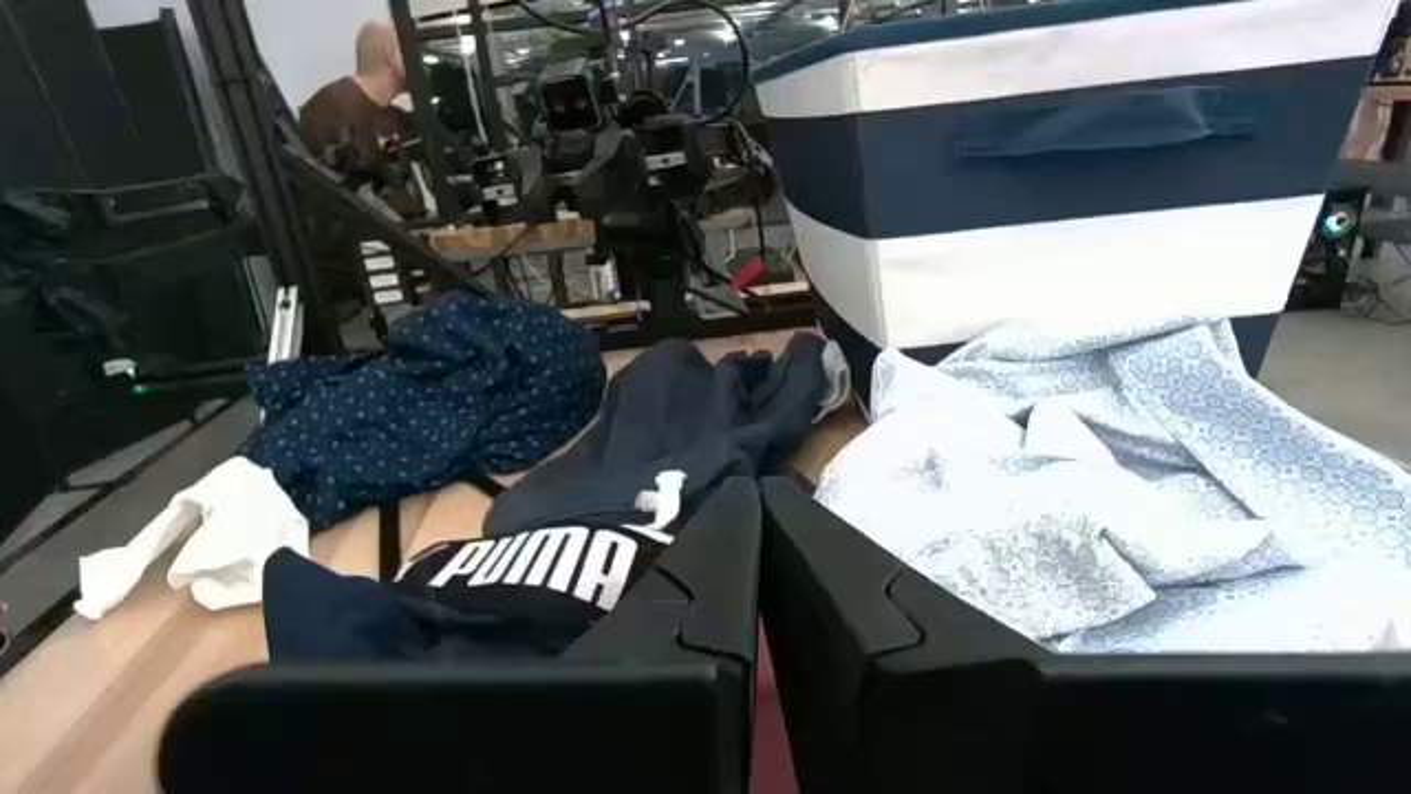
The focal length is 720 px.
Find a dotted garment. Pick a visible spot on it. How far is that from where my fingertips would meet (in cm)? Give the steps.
Where the fingertips would meet: pixel (770, 521), depth ≈ 10.9 cm
Dotted garment: pixel (448, 409), depth ≈ 54.8 cm
Forward = object depth − fingertip depth = 54.8 − 10.9 = 43.9 cm
Right of the fingertips ≈ -20.3 cm
Down from the fingertips ≈ -1.0 cm
Total distance = √(forward² + right² + down²) = √(43.9² + (-20.3)² + (-1.0)²) = 48.4 cm
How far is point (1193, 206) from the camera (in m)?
0.365
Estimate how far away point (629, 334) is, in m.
0.744
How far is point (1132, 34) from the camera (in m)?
0.329
